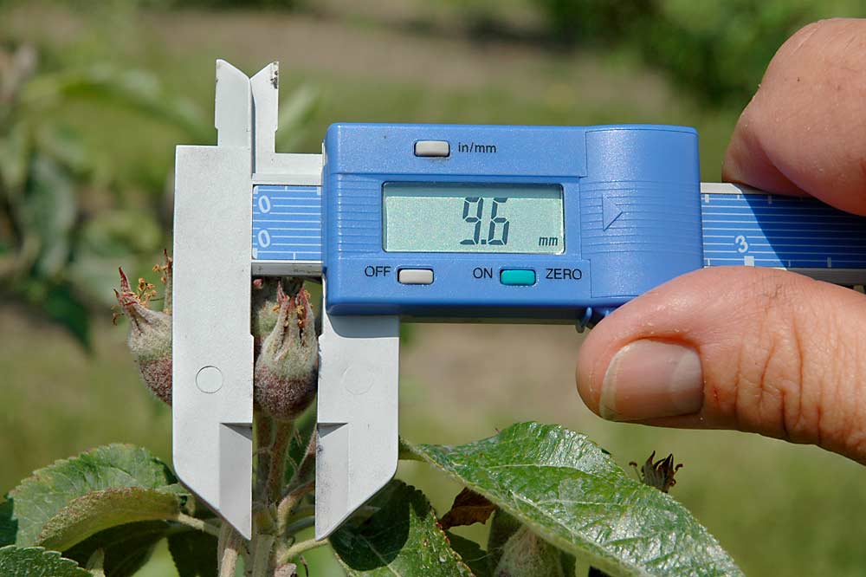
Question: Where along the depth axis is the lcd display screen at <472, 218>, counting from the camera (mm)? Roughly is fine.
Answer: ~221 millimetres.

